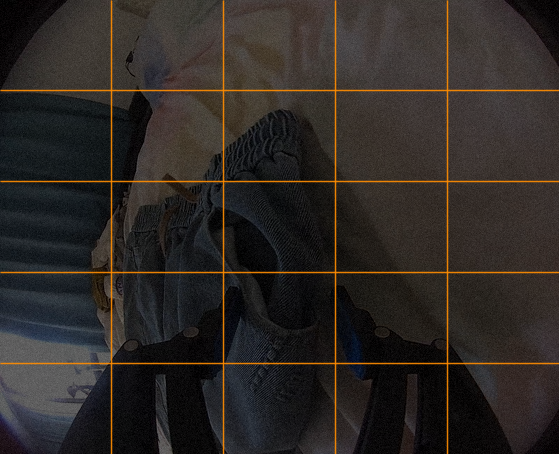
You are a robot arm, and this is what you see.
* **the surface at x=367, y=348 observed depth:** 6.8 cm
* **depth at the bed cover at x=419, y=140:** 8.1 cm
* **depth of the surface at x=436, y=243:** 8.0 cm
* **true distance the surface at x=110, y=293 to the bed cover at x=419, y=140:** 114.2 cm
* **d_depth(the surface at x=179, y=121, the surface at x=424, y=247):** 20.7 cm
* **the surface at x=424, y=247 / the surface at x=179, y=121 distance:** 37.4 cm
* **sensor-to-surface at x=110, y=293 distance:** 73.1 cm
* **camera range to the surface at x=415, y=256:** 8.7 cm
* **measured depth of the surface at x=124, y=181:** 115.6 cm
